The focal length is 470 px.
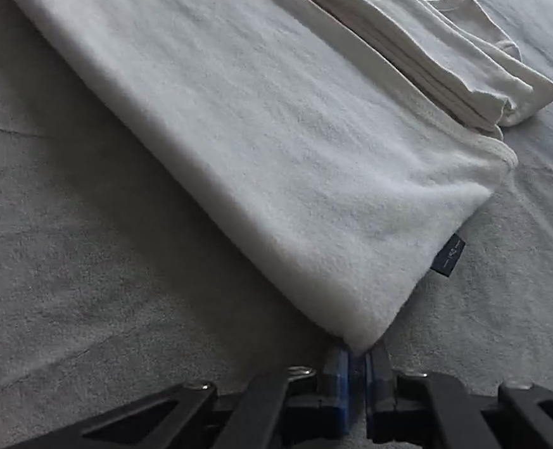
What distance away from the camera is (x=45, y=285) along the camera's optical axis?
142 mm

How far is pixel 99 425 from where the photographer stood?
7.3 cm

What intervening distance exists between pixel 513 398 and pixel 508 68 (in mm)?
295

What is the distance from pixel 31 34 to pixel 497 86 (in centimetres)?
28.4

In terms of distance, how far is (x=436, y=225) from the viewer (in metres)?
0.170

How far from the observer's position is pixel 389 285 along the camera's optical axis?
14.8 cm

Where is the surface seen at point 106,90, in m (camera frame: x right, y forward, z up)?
(-0.072, 0.181, 0.055)

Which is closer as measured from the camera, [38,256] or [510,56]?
[38,256]

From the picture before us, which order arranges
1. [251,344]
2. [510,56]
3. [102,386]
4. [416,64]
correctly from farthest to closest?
[510,56] > [416,64] > [251,344] > [102,386]

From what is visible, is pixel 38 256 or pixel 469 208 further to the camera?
pixel 469 208

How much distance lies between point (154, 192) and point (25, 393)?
87 mm

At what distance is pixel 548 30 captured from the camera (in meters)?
0.428

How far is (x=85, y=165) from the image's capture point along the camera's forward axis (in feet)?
0.564

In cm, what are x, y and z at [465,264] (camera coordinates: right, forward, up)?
(8.5, 20.0, -1.8)

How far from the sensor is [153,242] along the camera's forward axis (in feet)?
0.536

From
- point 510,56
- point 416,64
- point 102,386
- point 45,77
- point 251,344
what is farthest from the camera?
point 510,56

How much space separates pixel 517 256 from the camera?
215 millimetres

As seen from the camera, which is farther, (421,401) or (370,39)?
(370,39)

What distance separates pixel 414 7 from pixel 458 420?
311mm

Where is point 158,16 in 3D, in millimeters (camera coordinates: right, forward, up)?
(-65, 224, 107)

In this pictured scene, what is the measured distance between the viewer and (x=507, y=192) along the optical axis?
0.240 m

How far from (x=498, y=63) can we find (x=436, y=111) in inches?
4.61

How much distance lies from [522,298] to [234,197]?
142 millimetres
